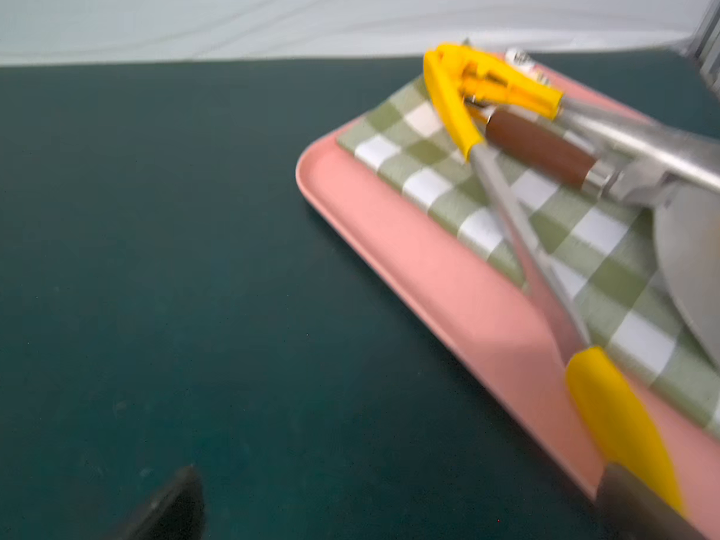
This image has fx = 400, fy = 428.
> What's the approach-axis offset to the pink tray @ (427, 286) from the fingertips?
To be level with the pink tray @ (427, 286), the gripper must still advance 5 inches.
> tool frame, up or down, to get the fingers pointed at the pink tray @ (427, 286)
To aim directly at the pink tray @ (427, 286), the end effector must shift, in its own frame, down.
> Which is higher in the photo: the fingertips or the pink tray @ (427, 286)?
In the photo, the pink tray @ (427, 286) appears higher than the fingertips.
